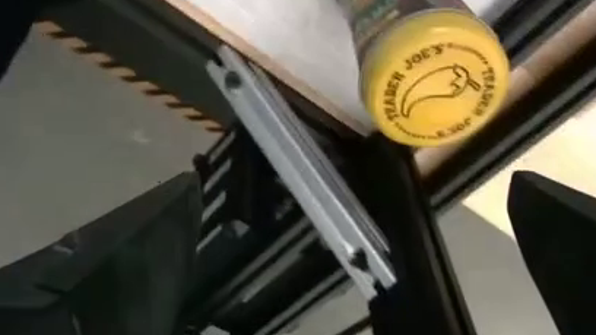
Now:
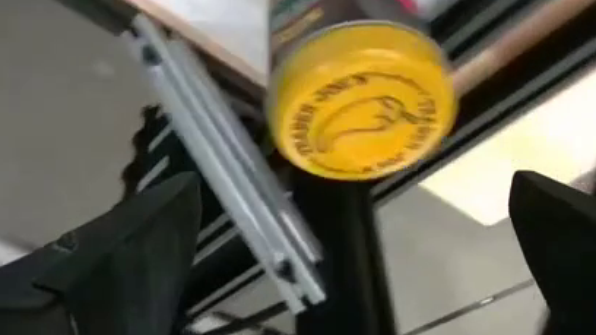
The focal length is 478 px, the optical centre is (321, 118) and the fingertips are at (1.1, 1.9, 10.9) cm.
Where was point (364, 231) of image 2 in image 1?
[428, 229]
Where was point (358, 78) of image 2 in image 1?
[435, 48]
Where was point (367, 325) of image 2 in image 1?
[446, 315]
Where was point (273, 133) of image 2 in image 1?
[366, 108]
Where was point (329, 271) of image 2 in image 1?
[399, 261]
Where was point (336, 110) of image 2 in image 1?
[418, 79]
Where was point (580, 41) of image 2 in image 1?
out of view
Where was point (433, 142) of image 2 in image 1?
[493, 109]
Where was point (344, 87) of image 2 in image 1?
[425, 57]
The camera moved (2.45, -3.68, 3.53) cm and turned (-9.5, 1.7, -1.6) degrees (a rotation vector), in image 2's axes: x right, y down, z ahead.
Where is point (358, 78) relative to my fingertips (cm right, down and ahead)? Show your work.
Match in image 1: (435, 48)
Lens distortion: small
With the camera's turn undone = (435, 48) rotated by (9.5, -1.7, 1.6) degrees = (427, -32)
Disparity in y = -32 - 78 = -110 px
Pixels from centre = -32 - 118 = -150 px
Depth = (focal length × move down - pixels from centre × move ahead) / disparity = (478 × (-3.68) - (-150) × 3.53) / (-110) = (-1759.04 - (-529.5)) / (-110) = -1229.54 / (-110) = 11.2 cm
Right of the camera = (x - centre x) × depth / focal length = (358 - 321) × 11.2 / 478 = 0.9 cm
Down from the camera = (y - centre y) × depth / focal length = (78 - 118) × 11.2 / 478 = -0.9 cm
From the fingertips = (right, down, depth) - fingertips = (0.9, -0.9, 11.2) - (1.1, 1.9, 10.9) = (-0.2, -2.8, 0.3) cm
Would the fingertips close on that exact spot? no
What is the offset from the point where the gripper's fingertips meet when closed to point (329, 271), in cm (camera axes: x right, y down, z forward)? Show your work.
Match in image 1: (399, 261)
Lens distortion: small
With the camera's turn undone = (399, 261) rotated by (9.5, -1.7, 1.6) degrees = (379, 179)
Disparity in y = 179 - 271 = -92 px
Pixels from centre = 179 - 118 = 61 px
Depth = (focal length × move down - pixels from centre × move ahead) / disparity = (478 × (-3.68) - 61 × 3.53) / (-92) = (-1759.04 - 215.33) / (-92) = -1974.37 / (-92) = 21.5 cm
Right of the camera = (x - centre x) × depth / focal length = (329 - 321) × 21.5 / 478 = 0.4 cm
Down from the camera = (y - centre y) × depth / focal length = (271 - 118) × 21.5 / 478 = 6.9 cm
From the fingertips = (right, down, depth) - fingertips = (0.4, 6.9, 21.5) - (1.1, 1.9, 10.9) = (-0.7, 5.0, 10.6) cm
Would the fingertips close on that exact spot? no
